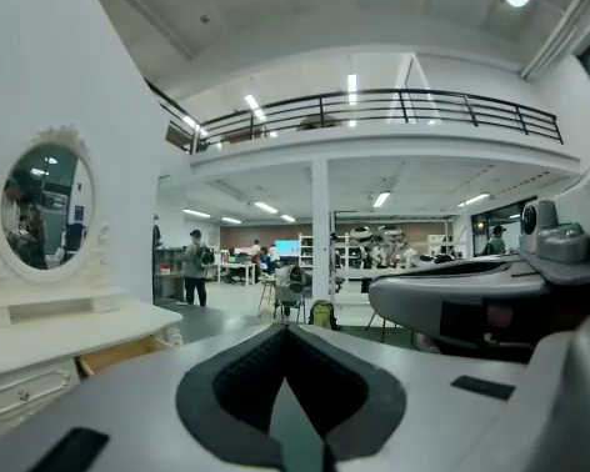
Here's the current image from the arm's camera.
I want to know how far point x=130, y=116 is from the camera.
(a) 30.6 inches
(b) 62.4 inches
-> a
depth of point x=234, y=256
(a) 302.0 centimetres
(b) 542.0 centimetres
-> b
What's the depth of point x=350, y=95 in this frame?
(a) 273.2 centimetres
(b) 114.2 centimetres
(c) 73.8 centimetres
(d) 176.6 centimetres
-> a
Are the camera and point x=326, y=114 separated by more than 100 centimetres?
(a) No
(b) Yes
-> b
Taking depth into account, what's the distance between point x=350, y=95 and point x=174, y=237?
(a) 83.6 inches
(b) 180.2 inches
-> b
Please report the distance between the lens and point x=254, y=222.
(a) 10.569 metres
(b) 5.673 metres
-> b
